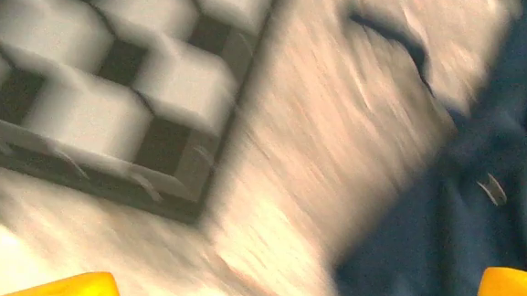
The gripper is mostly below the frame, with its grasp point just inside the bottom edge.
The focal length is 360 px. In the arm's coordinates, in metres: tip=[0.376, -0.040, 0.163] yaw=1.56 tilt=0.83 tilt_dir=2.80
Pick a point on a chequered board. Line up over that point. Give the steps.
Chequered board: pixel (104, 74)
Going straight down, the gripper lands at: (214, 279)
Error right in the picture ~ -0.074 m
Error up in the picture ~ 0.109 m
Picture right, in the arm's axes = (cos(yaw), sin(yaw)) = (cos(1.56), sin(1.56)) = (0.011, 1.000)
Picture up, in the arm's axes = (-sin(yaw), cos(yaw)) = (-1.000, 0.011)
Move = error right * picture right + error up * picture up = -0.074 * (0.011, 1.000) + 0.109 * (-1.000, 0.011) = (-0.110, -0.073) m
Goal = tip + move = (0.376, -0.040) + (-0.110, -0.073) = (0.266, -0.113) m
Distance to move = sqrt((-0.110)**2 + (-0.073)**2) = 0.132 m
Lined up to begin with (within 0.02 m)? 0.132 >= 0.02, so no
